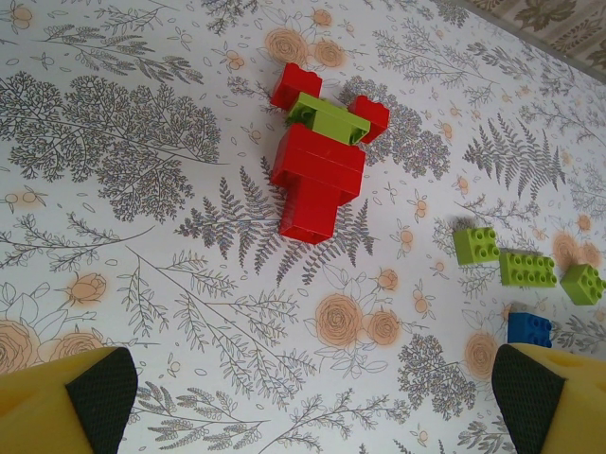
Which would the camera see as farther away: the green bricks at pixel x=527, y=270 or pixel x=557, y=387?
The green bricks at pixel x=527, y=270

Work out which of pixel x=411, y=50 and pixel x=134, y=414 is closer to the camera.
Pixel x=134, y=414

Depth of pixel x=396, y=337 from the viewer?
~30.2 cm

Checking: how far is pixel x=238, y=429 from the green bricks at pixel x=527, y=270?
~30.2 cm

Guess how far pixel x=238, y=429 is from the lens.
~24.3 cm

Guess how far pixel x=269, y=427 is from the lens.
~25.1 cm

